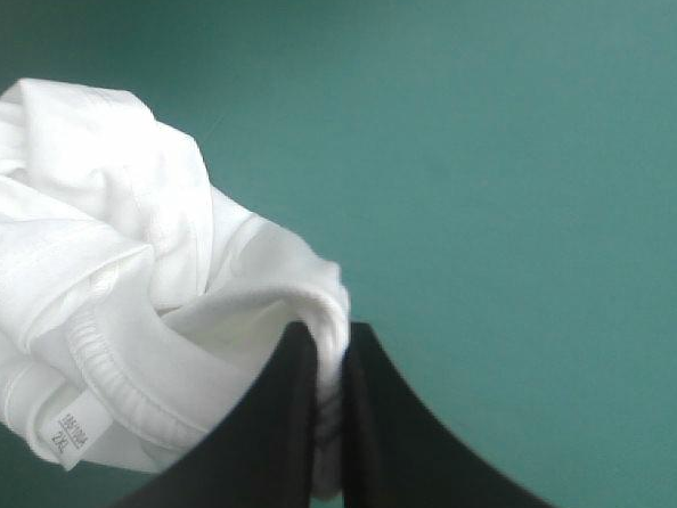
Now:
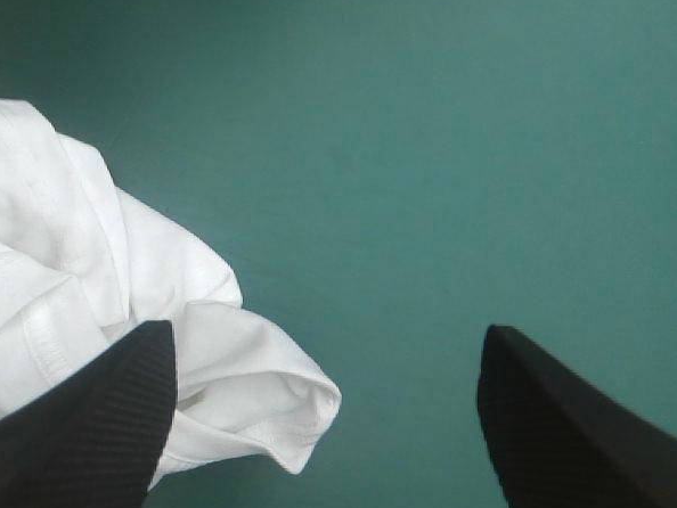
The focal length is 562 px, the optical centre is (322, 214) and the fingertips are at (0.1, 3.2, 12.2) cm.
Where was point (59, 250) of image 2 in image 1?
[147, 229]
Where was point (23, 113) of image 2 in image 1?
[125, 100]
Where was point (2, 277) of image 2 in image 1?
[80, 240]
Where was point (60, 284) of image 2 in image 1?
[136, 253]
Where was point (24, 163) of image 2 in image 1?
[122, 146]
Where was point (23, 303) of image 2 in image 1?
[95, 267]
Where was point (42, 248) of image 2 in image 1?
[130, 227]
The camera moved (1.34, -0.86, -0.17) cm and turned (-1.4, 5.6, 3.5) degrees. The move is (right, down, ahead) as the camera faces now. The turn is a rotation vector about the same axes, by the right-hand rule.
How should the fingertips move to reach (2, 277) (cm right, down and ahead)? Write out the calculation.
Match in image 1: (80, 240)
Lens distortion: too large to triangulate
Depth ~ 23.3 cm
Right of the camera ~ -13.1 cm
Down from the camera ~ 2.6 cm
Offset = (right, down, depth) - fingertips = (-13.1, 2.6, 23.3) - (0.1, 3.2, 12.2) = (-13.2, -0.6, 11.1) cm
Between the fingers? no
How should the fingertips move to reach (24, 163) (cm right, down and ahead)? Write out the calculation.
Match in image 1: (122, 146)
Lens distortion: small, but there's too little parallax to triangulate reliably
Depth ~ 25.7 cm
Right of the camera = (x - centre x) * depth / focal length = (24 - 322) * 25.7 / 562 = -13.6 cm
Down from the camera = (y - centre y) * depth / focal length = (163 - 214) * 25.7 / 562 = -2.3 cm
Offset = (right, down, depth) - fingertips = (-13.6, -2.3, 25.7) - (0.1, 3.2, 12.2) = (-13.7, -5.5, 13.5) cm
Between the fingers? no
